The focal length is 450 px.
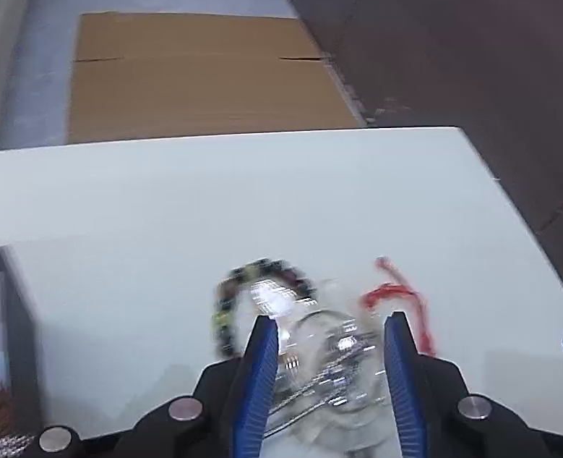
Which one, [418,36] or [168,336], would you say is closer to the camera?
[168,336]

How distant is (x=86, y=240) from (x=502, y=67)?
0.721 metres

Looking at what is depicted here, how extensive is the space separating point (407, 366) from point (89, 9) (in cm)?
135.5

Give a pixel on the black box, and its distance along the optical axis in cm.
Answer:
[19, 331], 14.2 cm

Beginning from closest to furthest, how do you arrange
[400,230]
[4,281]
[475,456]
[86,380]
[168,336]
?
[475,456]
[4,281]
[86,380]
[168,336]
[400,230]

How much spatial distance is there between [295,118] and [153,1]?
638 millimetres

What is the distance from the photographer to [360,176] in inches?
11.26

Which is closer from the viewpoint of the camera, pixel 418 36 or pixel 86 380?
pixel 86 380

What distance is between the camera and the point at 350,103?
1.115m

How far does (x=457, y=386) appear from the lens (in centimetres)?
8.4

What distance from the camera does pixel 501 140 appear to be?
2.288 feet

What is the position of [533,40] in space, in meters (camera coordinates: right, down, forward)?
(0.405, -0.310, 0.595)

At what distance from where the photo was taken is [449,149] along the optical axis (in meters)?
0.328

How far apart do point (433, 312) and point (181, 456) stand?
19.8 cm

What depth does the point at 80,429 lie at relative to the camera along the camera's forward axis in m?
0.159

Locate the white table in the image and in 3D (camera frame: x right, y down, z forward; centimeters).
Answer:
(131,222), at (-7.8, -0.3, 22.4)

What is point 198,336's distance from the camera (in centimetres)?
19.9

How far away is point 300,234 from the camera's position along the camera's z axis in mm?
247

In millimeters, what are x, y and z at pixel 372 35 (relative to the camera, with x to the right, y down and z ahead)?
(214, -472, 995)
